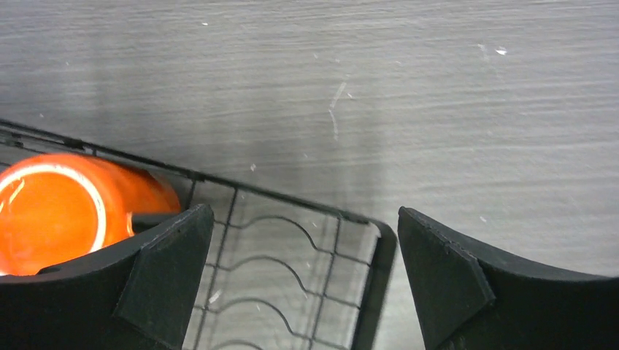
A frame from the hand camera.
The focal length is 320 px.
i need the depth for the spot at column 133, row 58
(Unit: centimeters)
~29.3cm
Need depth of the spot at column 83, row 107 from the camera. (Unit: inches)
~11.4in
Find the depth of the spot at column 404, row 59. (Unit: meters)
~0.297m
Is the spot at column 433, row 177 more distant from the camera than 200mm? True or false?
True
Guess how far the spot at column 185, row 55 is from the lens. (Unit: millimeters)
~294mm
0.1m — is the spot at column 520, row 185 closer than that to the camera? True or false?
False
